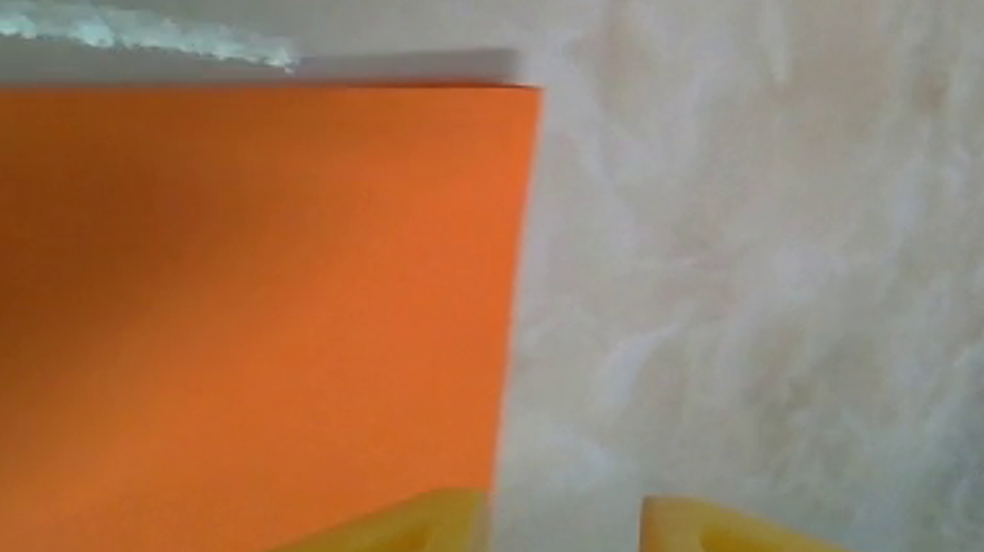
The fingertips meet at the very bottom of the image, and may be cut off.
hand-frame displacement to the orange sheet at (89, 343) - 4.7 centimetres left, 1.3 centimetres up, 1.2 centimetres forward.
